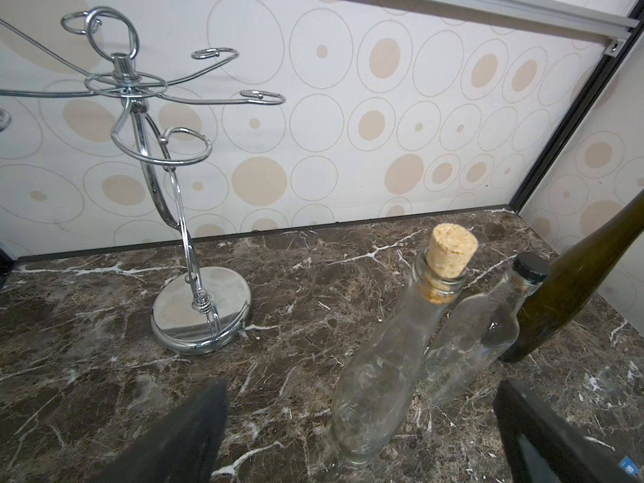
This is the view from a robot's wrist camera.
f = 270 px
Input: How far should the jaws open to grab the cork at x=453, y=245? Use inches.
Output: 0.8 inches.
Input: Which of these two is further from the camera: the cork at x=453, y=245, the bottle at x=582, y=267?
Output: The bottle.
